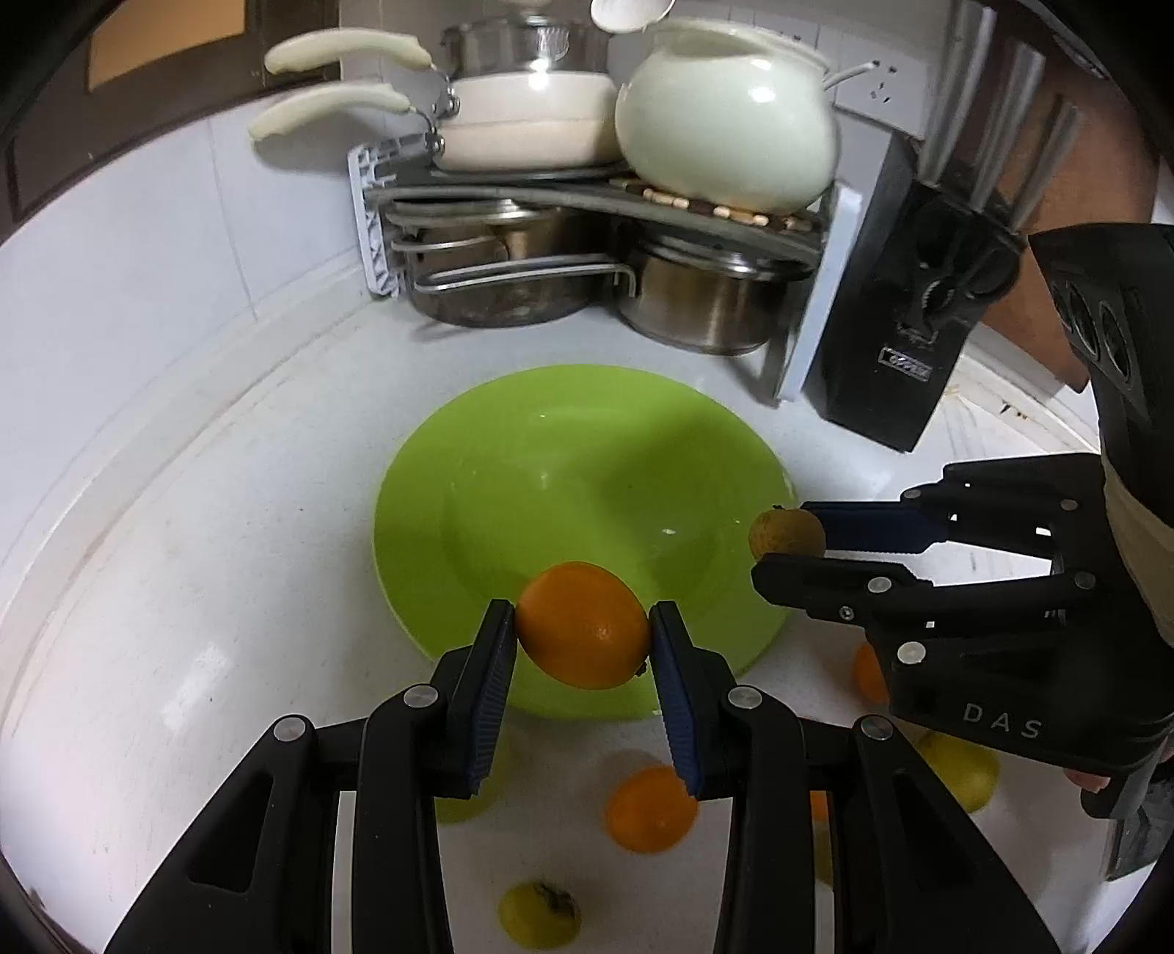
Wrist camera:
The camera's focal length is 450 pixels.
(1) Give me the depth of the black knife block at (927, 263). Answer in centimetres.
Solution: Close to 18.7 centimetres.
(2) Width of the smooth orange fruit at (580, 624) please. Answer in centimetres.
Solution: Roughly 3.6 centimetres.
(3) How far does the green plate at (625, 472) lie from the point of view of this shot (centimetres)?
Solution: Depth: 25.5 centimetres.
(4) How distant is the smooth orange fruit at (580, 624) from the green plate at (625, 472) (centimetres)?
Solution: About 15.7 centimetres.
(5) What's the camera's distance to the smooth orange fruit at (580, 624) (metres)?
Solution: Estimated at 0.107 metres.
